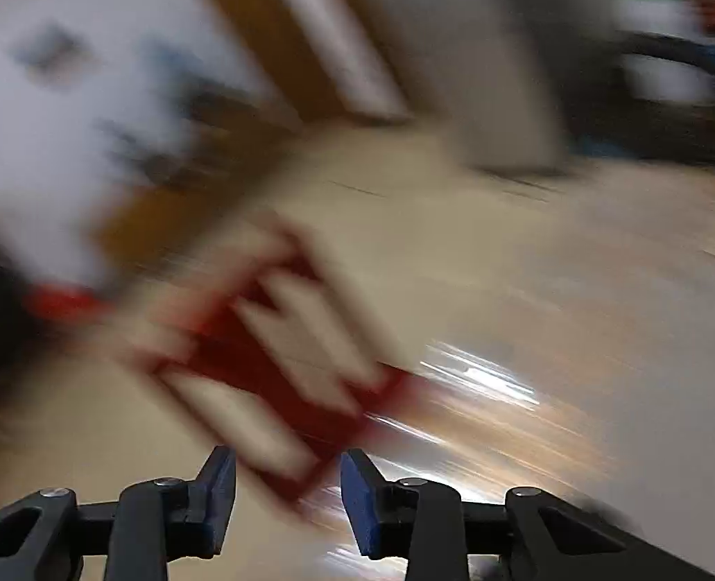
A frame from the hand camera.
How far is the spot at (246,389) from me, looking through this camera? 0.82 m
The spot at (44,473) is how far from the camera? 2.18 m
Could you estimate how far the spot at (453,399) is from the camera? 0.44 m
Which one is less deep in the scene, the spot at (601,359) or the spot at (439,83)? the spot at (601,359)
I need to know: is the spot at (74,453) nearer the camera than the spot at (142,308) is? yes
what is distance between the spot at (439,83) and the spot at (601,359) 1.87 m
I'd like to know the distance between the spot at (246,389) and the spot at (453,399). 0.47 m
